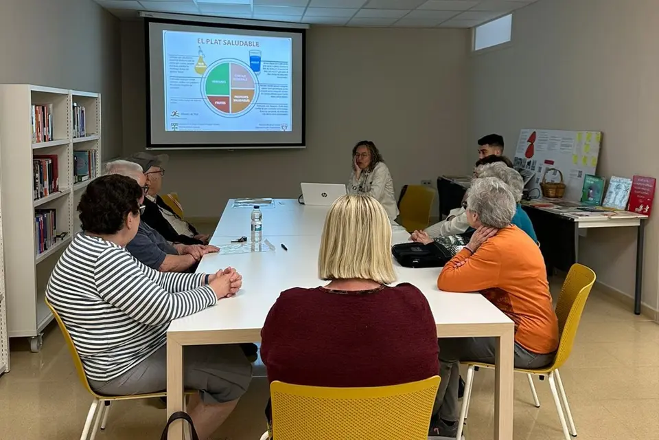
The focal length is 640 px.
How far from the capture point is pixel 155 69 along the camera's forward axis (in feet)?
24.0

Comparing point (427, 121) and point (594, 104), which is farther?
point (427, 121)

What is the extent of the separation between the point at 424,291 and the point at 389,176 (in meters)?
3.05

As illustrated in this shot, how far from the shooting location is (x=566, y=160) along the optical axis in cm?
550

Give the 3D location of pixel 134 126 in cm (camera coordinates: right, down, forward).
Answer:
(-244, -117, 795)

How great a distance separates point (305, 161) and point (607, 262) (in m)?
4.25

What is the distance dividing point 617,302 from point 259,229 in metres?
3.05

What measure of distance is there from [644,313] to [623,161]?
1.14m

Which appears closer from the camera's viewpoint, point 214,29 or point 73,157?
point 73,157

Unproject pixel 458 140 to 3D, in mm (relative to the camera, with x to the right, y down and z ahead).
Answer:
(1715, -1051, 8438)

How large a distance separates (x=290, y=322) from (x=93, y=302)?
809 mm

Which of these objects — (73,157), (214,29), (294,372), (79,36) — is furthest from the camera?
(214,29)

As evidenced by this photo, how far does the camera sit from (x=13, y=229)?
3.60 m

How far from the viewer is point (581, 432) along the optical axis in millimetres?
2848

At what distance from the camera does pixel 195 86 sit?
7531 millimetres

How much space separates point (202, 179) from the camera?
26.7 feet

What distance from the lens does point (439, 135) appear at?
841 centimetres

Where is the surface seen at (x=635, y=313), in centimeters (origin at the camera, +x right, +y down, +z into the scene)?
(221, 67, 460)

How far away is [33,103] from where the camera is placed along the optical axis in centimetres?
410

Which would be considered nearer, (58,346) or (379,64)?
(58,346)

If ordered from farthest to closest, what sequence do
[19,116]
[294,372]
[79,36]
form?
[79,36], [19,116], [294,372]

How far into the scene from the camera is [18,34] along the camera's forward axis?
14.3 feet

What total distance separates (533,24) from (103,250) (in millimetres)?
5408
